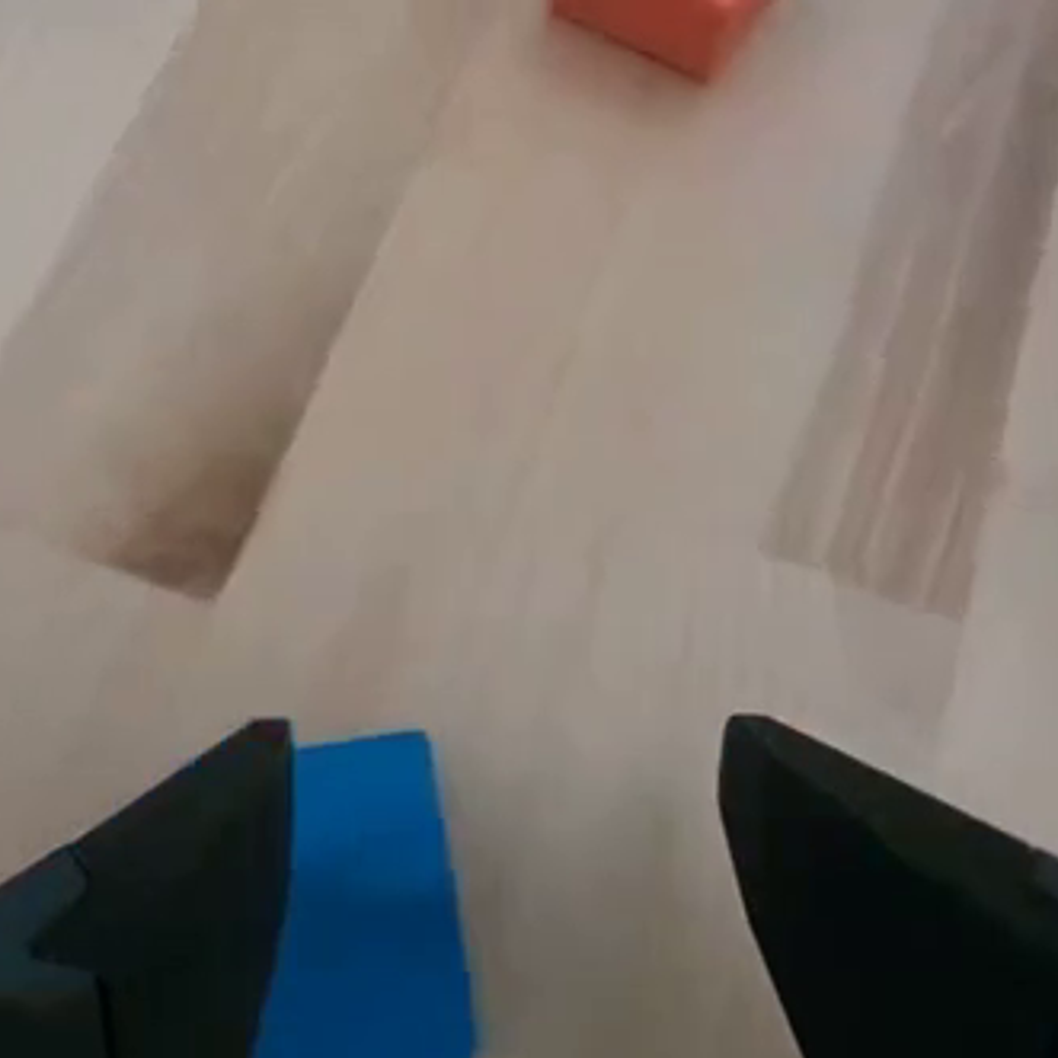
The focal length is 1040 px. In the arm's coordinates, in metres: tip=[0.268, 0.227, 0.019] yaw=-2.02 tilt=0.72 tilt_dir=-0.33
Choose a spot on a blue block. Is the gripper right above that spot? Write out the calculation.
Blue block: pixel (369, 1008)
Spot straight below the gripper: (508, 794)
Gap right in the image: about -0.016 m
Gap up in the image: about -0.026 m
Image right, in the arm's axes = (cos(yaw), sin(yaw)) = (cos(-2.02), sin(-2.02)) = (-0.434, -0.901)
Image up, in the arm's axes = (-sin(yaw), cos(yaw)) = (0.901, -0.434)
Move = gap right * image right + gap up * image up = -0.016 * (-0.434, -0.901) + (-0.026) * (0.901, -0.434) = (-0.016, 0.026) m
Target = tip + move = (0.268, 0.227) + (-0.016, 0.026) = (0.252, 0.253) m
Distance to move = sqrt((-0.016)^2 + 0.026^2) = 0.031 m
Lined up (within 0.02 m)? 0.031 >= 0.02, so no
